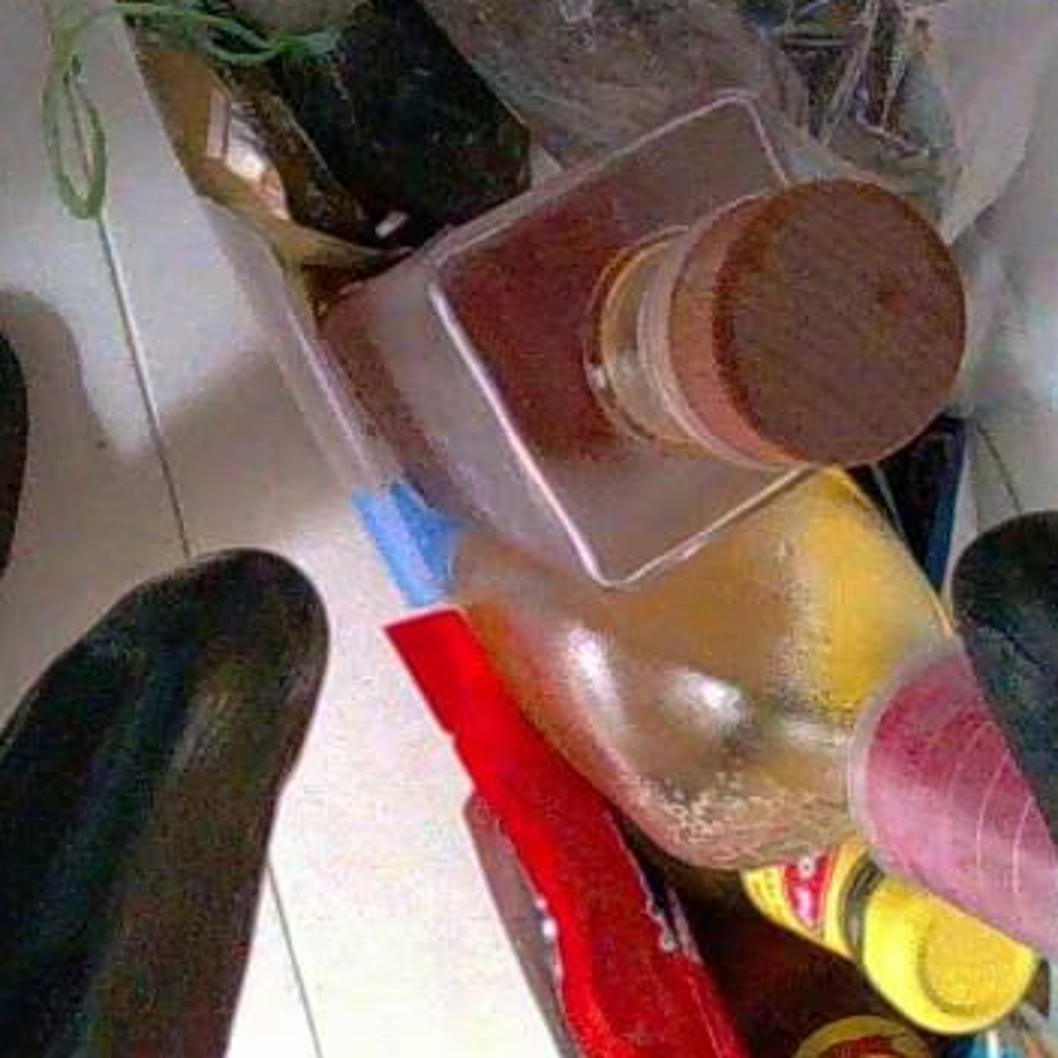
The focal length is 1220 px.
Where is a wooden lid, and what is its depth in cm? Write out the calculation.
Position in the image: (816, 296)
Edges: (671, 323), (963, 323)
Size in pixels = 963 - 671 = 292 px
Actual size ≈ 2.9 cm
Distance from the camera = focal length * actual size / size in pixels = 1220 * 2.9 / 292 = 12.1 cm
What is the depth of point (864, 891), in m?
0.205
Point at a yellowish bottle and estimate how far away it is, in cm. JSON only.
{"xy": [704, 692], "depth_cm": 19.6}
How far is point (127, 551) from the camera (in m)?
0.570
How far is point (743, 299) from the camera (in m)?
0.116
